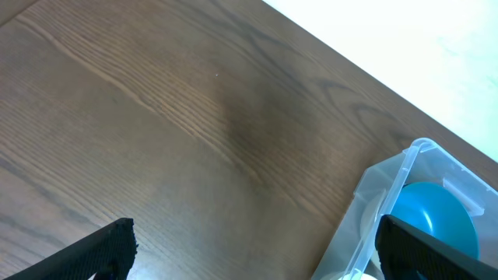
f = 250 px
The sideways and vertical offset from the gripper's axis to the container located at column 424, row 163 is 28 cm to the right and 14 cm down.
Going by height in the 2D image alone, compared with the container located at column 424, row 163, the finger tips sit lower.
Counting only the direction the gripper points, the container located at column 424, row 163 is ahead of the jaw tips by 28 cm.
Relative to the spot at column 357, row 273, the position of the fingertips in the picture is higher.
